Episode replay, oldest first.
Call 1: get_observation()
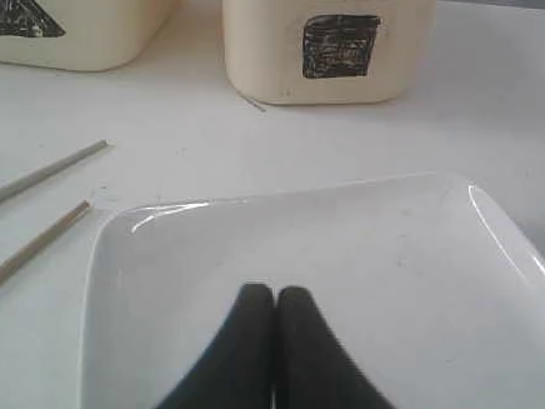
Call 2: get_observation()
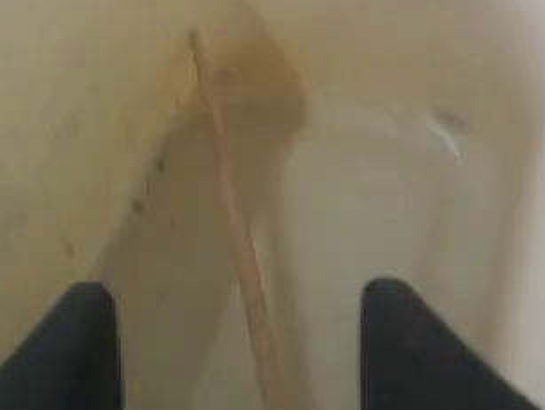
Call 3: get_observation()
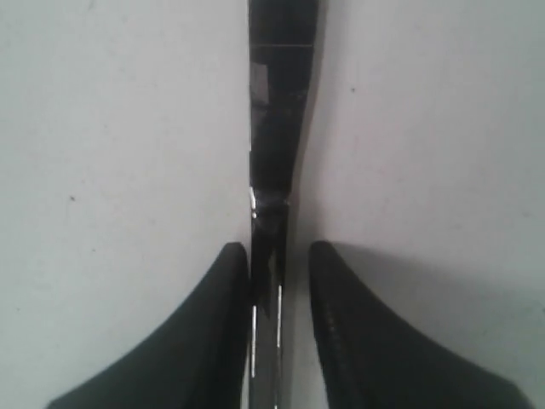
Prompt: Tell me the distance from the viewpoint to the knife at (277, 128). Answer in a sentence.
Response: It's about 10.9 centimeters away.

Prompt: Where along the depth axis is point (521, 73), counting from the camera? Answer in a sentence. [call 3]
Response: It's roughly 10.0 centimeters from the lens.

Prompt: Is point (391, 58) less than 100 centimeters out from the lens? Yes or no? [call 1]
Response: Yes

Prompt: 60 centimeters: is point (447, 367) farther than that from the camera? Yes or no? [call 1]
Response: No

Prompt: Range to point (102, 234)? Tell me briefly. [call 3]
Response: 12.3 centimeters from the camera.

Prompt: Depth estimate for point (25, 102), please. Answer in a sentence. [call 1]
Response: I'd say 50.2 centimeters.

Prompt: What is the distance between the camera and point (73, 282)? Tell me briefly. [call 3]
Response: 12.9 centimeters from the camera.

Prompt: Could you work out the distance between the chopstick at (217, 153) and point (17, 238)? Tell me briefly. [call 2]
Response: Around 10.9 centimeters, point to point.

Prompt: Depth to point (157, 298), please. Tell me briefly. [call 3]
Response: Around 12.8 centimeters.

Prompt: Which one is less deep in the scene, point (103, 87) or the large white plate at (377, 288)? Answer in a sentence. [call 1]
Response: The large white plate at (377, 288) is closest.

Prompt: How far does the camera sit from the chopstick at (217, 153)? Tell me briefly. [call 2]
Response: 38.2 centimeters or so.

